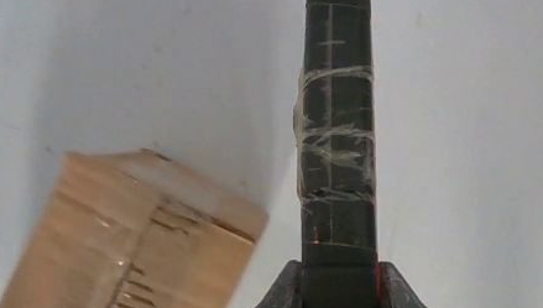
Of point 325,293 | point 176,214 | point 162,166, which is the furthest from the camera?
point 162,166

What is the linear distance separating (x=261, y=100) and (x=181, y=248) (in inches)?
5.95

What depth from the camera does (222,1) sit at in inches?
14.79

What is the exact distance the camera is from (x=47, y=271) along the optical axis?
0.826 ft

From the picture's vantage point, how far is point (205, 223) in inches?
10.13

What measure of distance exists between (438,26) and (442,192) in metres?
0.117

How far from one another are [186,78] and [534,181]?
259 mm

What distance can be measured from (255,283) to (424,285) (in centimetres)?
12.4

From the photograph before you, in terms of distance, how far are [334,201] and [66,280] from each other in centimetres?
17.3

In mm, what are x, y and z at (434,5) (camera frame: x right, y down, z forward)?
(114, -103, 371)

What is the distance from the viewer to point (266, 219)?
14.80 inches

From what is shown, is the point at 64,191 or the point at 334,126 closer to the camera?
the point at 334,126

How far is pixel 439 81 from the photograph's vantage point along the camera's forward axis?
1.219 feet

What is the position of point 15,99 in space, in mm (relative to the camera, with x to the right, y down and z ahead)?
(-167, -34, 381)

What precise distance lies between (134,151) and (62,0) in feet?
0.351

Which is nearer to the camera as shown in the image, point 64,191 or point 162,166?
point 64,191

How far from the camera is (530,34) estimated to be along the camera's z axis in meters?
0.369

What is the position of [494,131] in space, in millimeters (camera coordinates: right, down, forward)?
(161, -17, 371)

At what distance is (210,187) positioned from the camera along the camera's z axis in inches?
14.37

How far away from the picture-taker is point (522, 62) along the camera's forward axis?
0.369 metres

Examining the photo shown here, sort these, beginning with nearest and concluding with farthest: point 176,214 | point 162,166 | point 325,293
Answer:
point 325,293 → point 176,214 → point 162,166

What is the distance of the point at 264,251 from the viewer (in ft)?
1.244
